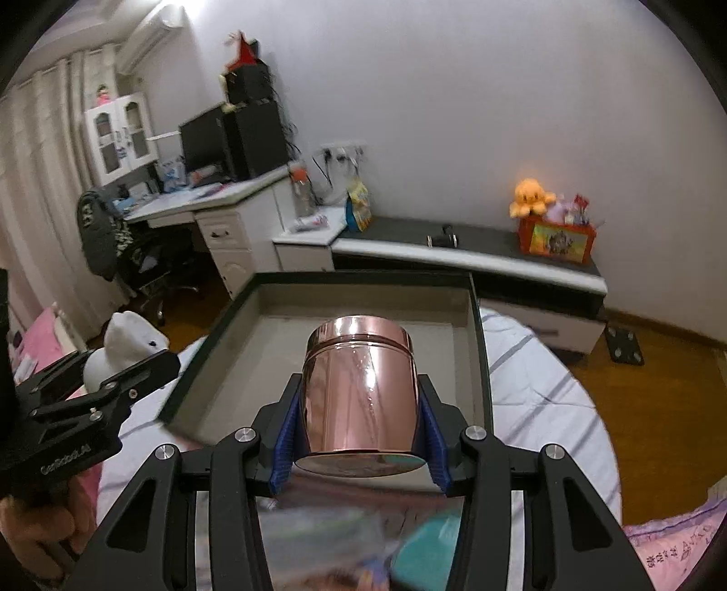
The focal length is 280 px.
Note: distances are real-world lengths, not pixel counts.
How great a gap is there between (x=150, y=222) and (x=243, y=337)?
1.57 m

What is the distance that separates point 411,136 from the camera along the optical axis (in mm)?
1062

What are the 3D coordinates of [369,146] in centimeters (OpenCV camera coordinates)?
(5.4, -78.5, 116.4)

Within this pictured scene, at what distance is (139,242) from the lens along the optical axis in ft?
4.46

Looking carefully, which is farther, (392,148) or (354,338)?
(392,148)

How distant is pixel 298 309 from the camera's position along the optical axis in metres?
0.37

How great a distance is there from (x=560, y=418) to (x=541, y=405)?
25mm

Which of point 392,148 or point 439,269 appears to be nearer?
point 439,269

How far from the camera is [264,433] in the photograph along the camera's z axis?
0.256 feet

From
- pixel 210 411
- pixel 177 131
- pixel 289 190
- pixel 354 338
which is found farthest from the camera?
pixel 177 131

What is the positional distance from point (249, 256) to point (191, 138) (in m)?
0.99

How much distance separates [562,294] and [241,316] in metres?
1.11

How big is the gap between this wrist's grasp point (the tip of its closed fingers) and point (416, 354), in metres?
0.17

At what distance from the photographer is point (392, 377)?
8.9cm

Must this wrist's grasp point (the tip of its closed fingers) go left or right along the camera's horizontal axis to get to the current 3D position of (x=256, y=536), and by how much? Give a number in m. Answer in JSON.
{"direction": "left", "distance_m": 0.024}

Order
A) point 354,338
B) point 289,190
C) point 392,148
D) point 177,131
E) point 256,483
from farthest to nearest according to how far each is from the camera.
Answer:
1. point 177,131
2. point 289,190
3. point 392,148
4. point 354,338
5. point 256,483

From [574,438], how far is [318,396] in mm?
247

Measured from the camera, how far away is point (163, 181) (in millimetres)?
1753

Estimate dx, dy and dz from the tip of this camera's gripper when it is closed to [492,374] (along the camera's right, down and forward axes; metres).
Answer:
(0.134, 0.027, 0.125)

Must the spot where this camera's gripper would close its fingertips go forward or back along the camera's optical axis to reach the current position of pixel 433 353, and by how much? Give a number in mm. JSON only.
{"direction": "forward", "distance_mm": 160}

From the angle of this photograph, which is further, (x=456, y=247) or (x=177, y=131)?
(x=177, y=131)

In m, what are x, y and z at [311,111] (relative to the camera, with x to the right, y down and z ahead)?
(-0.230, -0.997, 1.125)

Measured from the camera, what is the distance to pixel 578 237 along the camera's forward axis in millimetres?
836

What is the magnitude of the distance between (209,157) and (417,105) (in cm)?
119.5

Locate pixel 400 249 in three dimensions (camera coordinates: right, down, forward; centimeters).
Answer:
(16.9, -24.7, 109.2)

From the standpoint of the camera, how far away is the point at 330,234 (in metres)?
1.20

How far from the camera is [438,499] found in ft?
0.49
